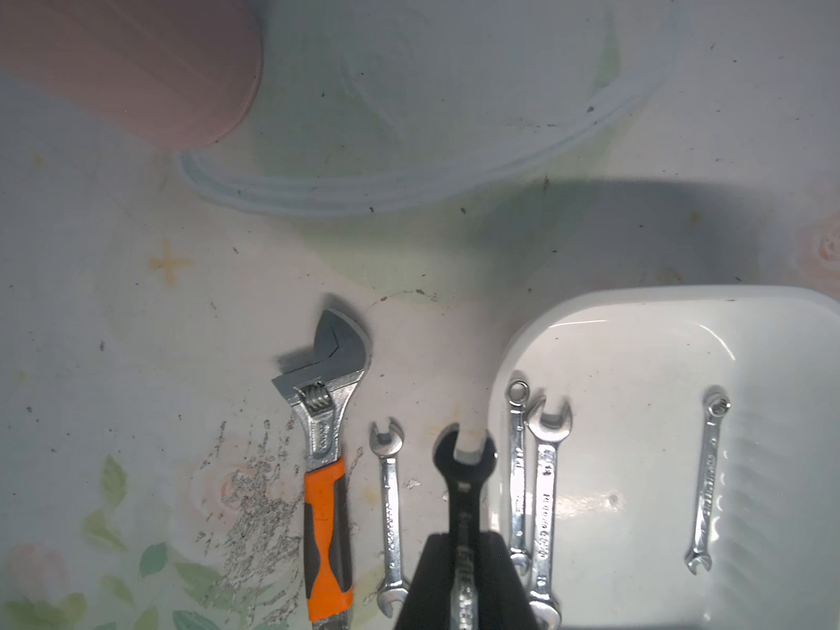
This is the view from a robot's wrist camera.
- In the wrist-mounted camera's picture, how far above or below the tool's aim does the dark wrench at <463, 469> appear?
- 0.018 m up
